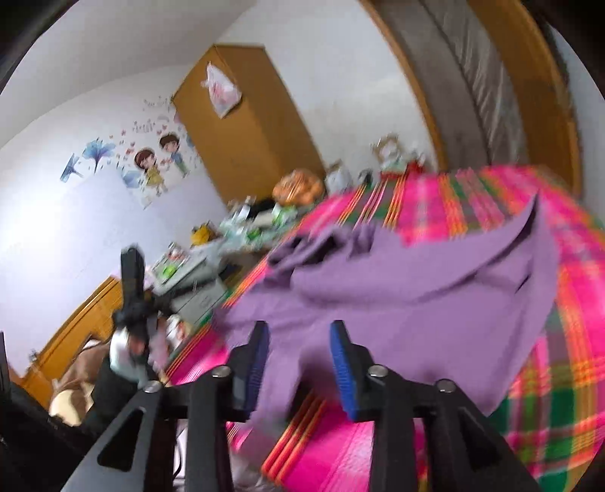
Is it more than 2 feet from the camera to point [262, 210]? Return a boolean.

true

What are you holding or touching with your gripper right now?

Nothing that I can see.

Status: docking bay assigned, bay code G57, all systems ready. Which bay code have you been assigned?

G57

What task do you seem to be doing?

I seem to be about to handle or fold a purple cloth on a bed.

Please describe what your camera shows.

My open gripper is in front of a bed with a bright pink plaid cover and a crumpled purple cloth on it, with a cluttered surface, a brown cabinet and cartoon wall stickers behind.

